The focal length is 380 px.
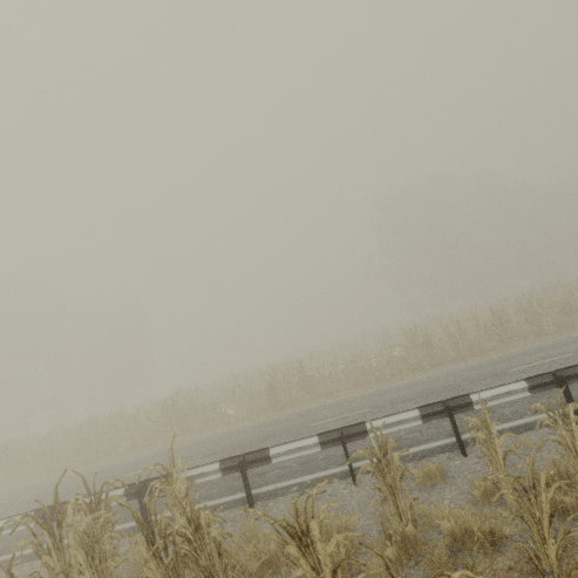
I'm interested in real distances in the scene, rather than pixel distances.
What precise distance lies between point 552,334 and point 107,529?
17176mm

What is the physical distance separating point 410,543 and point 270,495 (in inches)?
139

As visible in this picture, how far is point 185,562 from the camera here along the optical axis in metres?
4.13

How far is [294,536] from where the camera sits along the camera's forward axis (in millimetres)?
3555

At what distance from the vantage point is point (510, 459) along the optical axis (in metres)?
6.25

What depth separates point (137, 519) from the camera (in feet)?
12.8

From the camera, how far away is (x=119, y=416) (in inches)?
751

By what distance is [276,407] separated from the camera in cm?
1737

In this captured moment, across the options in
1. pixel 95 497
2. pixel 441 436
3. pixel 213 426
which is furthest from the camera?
pixel 213 426

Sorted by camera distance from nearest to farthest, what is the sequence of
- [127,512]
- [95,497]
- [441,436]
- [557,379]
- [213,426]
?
[95,497] → [557,379] → [441,436] → [127,512] → [213,426]

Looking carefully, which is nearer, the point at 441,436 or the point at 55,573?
the point at 55,573

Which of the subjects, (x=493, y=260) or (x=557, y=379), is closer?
(x=557, y=379)

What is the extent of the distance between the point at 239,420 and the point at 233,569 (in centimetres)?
1302

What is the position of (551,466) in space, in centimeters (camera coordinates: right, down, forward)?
(336, 225, 490)

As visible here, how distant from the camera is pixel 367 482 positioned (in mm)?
6926

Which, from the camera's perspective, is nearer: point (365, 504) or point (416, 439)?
point (365, 504)

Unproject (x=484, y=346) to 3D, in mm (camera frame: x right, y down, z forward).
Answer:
(8195, 2363, 15780)

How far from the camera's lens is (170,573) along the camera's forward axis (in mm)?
4114

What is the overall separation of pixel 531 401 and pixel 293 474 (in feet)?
17.0

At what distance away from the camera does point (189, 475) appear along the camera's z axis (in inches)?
300
